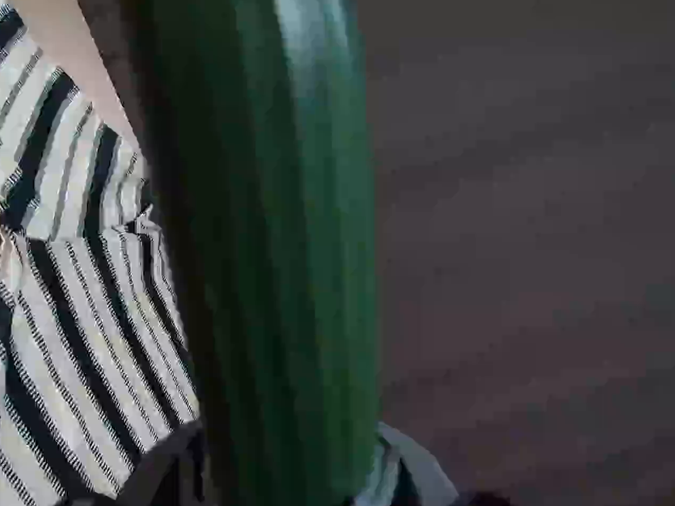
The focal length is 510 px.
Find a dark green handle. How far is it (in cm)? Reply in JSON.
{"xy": [238, 17], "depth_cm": 5.4}
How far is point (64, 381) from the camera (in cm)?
26.6
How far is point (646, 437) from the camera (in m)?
1.149
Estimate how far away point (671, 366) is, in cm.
109.3
